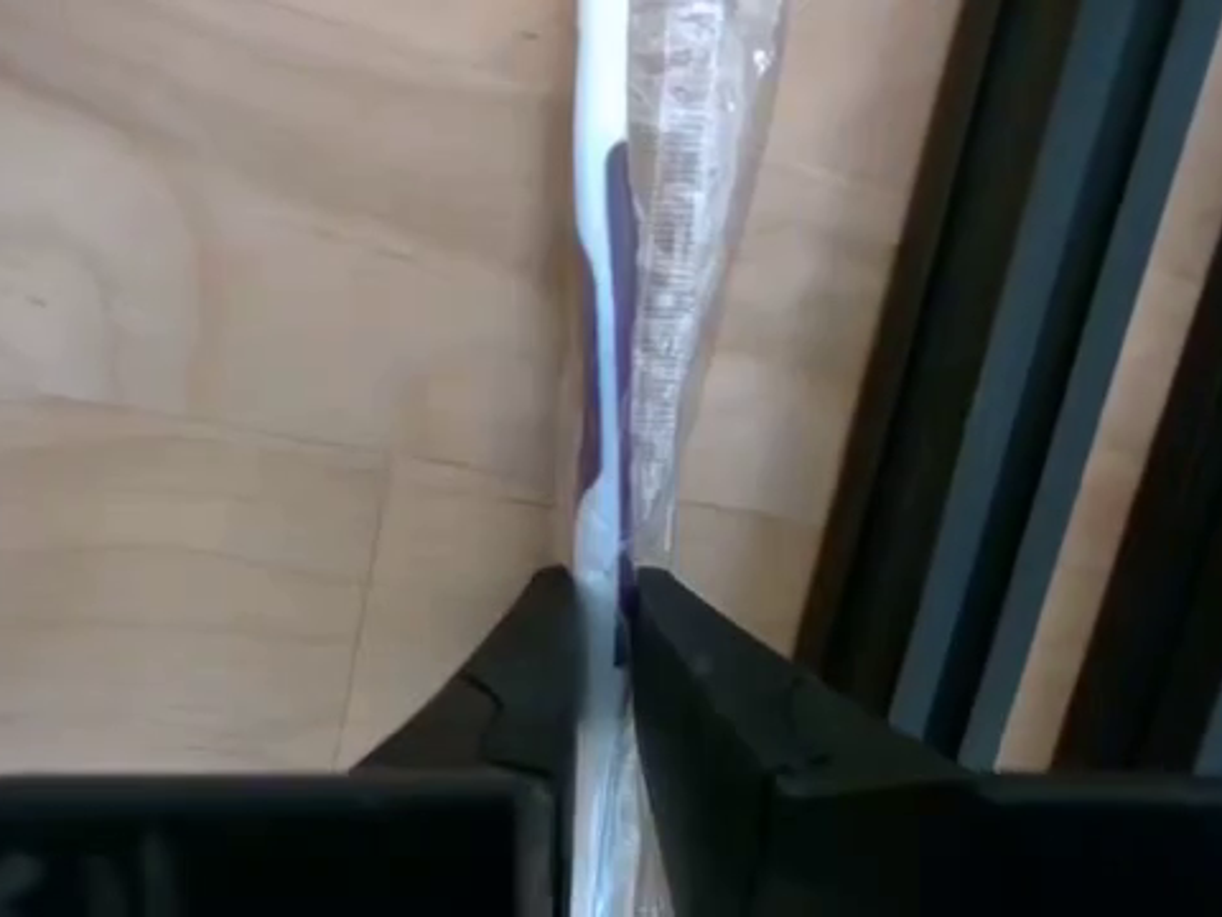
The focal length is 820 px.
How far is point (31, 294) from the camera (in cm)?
7.6
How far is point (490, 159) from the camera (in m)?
0.084
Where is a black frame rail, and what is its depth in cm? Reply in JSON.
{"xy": [1075, 75], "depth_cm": 8.4}
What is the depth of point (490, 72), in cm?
8.3
